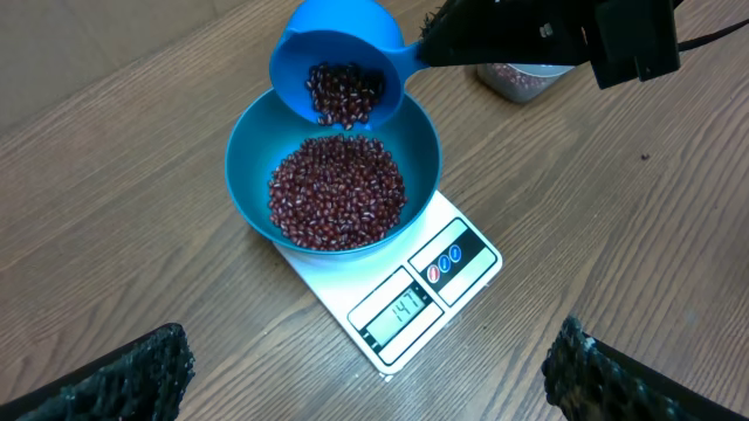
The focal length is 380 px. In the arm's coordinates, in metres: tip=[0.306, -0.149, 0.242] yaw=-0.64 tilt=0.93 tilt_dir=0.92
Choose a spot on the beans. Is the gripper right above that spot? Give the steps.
Beans: pixel (337, 193)
Spot straight below the gripper: (368, 386)
Gap right in the image: about -0.031 m
Gap up in the image: about 0.150 m
Image right, in the arm's axes = (cos(yaw), sin(yaw)) = (cos(-0.64), sin(-0.64)) = (0.802, -0.597)
Image up, in the arm's axes = (-sin(yaw), cos(yaw)) = (0.597, 0.802)
Move = gap right * image right + gap up * image up = -0.031 * (0.802, -0.597) + 0.150 * (0.597, 0.802) = (0.065, 0.139) m
Target = tip + move = (0.306, -0.149) + (0.065, 0.139) = (0.371, -0.010) m
Length of the move = sqrt(0.065^2 + 0.139^2) = 0.153 m
Lined up (within 0.02 m)? 0.153 >= 0.02, so no
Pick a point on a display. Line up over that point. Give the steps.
Display: pixel (404, 310)
Spot straight below the gripper: (368, 386)
Gap right in the image: about 0.029 m
Gap up in the image: about 0.060 m
Image right, in the arm's axes = (cos(yaw), sin(yaw)) = (cos(-0.64), sin(-0.64)) = (0.802, -0.597)
Image up, in the arm's axes = (-sin(yaw), cos(yaw)) = (0.597, 0.802)
Move = gap right * image right + gap up * image up = 0.029 * (0.802, -0.597) + 0.060 * (0.597, 0.802) = (0.059, 0.031) m
Target = tip + move = (0.306, -0.149) + (0.059, 0.031) = (0.365, -0.118) m
Length of the move = sqrt(0.059^2 + 0.031^2) = 0.067 m
Lined up before moving (within 0.02 m)? 0.067 >= 0.02, so no
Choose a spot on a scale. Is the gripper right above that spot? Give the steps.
Scale: pixel (474, 250)
Spot straight below the gripper: (368, 386)
Gap right in the image: about 0.095 m
Gap up in the image: about 0.115 m
Image right, in the arm's axes = (cos(yaw), sin(yaw)) = (cos(-0.64), sin(-0.64)) = (0.802, -0.597)
Image up, in the arm's axes = (-sin(yaw), cos(yaw)) = (0.597, 0.802)
Move = gap right * image right + gap up * image up = 0.095 * (0.802, -0.597) + 0.115 * (0.597, 0.802) = (0.145, 0.036) m
Target = tip + move = (0.306, -0.149) + (0.145, 0.036) = (0.451, -0.113) m
Length of the move = sqrt(0.145^2 + 0.036^2) = 0.149 m
Lined up (within 0.02 m)? 0.149 >= 0.02, so no
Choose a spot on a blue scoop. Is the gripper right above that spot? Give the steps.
Blue scoop: pixel (342, 19)
Spot straight below the gripper: (368, 386)
Gap right in the image: about -0.019 m
Gap up in the image: about 0.174 m
Image right, in the arm's axes = (cos(yaw), sin(yaw)) = (cos(-0.64), sin(-0.64)) = (0.802, -0.597)
Image up, in the arm's axes = (-sin(yaw), cos(yaw)) = (0.597, 0.802)
Move = gap right * image right + gap up * image up = -0.019 * (0.802, -0.597) + 0.174 * (0.597, 0.802) = (0.089, 0.151) m
Target = tip + move = (0.306, -0.149) + (0.089, 0.151) = (0.395, 0.002) m
Length of the move = sqrt(0.089^2 + 0.151^2) = 0.175 m
Lined up (within 0.02 m)? 0.175 >= 0.02, so no
